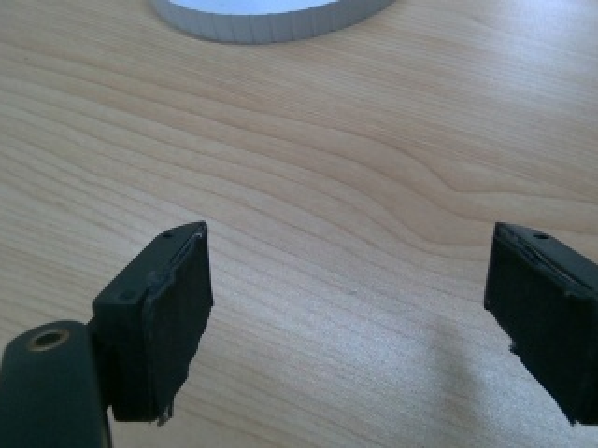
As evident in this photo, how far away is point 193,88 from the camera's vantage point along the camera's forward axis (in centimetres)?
19.7

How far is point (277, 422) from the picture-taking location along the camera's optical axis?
0.377 feet

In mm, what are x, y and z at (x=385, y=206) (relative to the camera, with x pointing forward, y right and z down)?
(150, 32, -7)

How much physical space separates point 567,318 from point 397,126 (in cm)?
11.6

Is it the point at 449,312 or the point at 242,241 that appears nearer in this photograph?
the point at 449,312

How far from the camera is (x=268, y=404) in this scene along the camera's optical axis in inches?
4.64

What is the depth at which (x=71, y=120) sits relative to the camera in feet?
0.636

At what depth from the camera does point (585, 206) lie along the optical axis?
141 millimetres

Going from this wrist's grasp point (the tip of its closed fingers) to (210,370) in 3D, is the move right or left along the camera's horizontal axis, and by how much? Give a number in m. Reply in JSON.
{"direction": "left", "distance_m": 0.040}

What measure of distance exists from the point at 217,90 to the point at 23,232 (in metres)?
0.102

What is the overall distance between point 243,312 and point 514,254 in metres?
0.084

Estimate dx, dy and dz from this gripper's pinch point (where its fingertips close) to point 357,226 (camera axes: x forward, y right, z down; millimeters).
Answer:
(34, 9, -8)

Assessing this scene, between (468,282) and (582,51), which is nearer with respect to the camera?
(468,282)

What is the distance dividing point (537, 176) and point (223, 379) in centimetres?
13.3

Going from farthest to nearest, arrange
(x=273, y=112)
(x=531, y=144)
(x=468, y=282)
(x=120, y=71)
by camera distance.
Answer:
1. (x=120, y=71)
2. (x=273, y=112)
3. (x=531, y=144)
4. (x=468, y=282)

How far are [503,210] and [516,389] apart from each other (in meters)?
0.062

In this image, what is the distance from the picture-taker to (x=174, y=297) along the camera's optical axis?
0.252ft

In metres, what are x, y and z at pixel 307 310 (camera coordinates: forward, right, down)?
(0.131, 0.003, 0.028)

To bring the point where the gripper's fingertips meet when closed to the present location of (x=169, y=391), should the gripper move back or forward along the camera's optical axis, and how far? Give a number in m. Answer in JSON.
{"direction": "back", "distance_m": 0.038}

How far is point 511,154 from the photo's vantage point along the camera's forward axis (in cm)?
15.6

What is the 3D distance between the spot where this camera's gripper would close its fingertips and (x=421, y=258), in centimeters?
3.8

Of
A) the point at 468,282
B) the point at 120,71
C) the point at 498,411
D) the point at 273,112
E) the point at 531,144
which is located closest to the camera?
the point at 498,411

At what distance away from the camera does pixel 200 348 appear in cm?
12.9

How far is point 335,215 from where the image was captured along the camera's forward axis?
150 millimetres

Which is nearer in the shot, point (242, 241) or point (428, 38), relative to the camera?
point (242, 241)

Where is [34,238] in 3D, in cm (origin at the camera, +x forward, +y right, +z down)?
(15.9, -10.2, 0.5)

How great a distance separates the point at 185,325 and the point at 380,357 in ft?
0.211
